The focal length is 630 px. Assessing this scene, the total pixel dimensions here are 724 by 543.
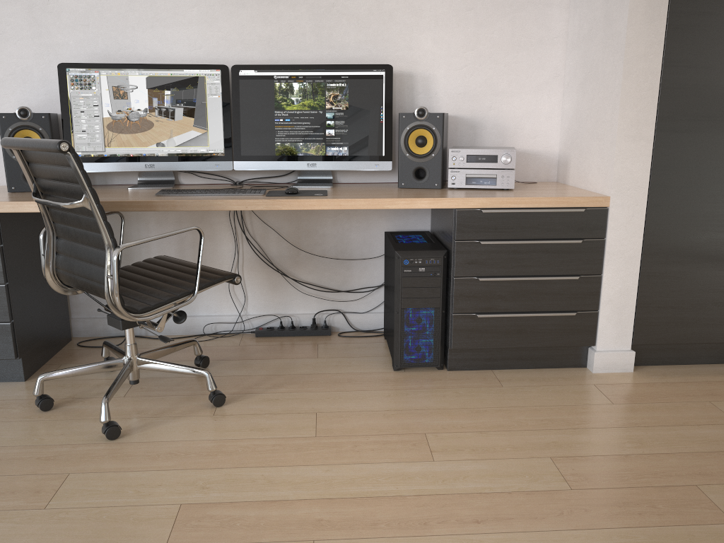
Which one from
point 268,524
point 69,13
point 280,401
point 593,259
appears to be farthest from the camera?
point 69,13

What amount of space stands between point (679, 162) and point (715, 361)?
0.92 m

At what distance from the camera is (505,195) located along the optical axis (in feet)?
8.34

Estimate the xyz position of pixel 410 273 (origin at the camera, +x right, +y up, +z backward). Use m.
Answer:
(0.20, -0.01, -2.57)

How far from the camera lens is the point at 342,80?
277 centimetres

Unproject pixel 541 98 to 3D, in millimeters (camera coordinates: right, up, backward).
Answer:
(853, 822, -2982)

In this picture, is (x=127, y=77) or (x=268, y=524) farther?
(x=127, y=77)

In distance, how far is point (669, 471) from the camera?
193 centimetres

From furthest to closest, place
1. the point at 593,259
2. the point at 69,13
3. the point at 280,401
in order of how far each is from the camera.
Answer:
the point at 69,13
the point at 593,259
the point at 280,401

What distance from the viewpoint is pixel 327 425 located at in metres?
2.22

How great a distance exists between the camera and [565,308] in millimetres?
2609

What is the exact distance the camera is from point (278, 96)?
2786 millimetres

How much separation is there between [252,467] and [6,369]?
51.0 inches

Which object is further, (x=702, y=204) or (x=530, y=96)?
(x=530, y=96)

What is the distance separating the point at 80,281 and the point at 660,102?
2267 mm

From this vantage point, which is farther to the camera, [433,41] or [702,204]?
[433,41]

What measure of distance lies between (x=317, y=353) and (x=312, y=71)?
4.15ft

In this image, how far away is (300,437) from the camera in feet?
7.01

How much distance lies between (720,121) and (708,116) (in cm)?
6

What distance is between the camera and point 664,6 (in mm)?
2338

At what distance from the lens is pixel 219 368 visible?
2717 millimetres

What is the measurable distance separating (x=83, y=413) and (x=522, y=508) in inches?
62.1

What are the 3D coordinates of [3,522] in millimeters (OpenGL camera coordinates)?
(-965, -675, -1689)
